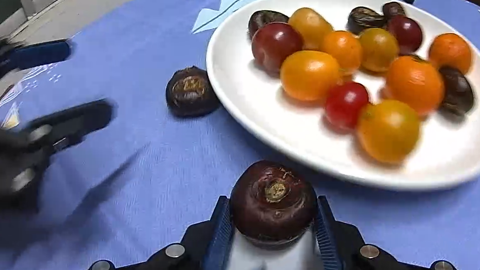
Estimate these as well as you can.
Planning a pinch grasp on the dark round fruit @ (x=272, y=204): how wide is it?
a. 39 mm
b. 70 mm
a. 39 mm
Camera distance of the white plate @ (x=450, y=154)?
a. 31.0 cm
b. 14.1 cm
b. 14.1 cm
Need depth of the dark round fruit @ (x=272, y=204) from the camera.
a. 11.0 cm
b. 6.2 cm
a. 11.0 cm
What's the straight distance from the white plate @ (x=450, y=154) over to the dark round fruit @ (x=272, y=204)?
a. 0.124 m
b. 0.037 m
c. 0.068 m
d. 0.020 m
a. 0.124 m
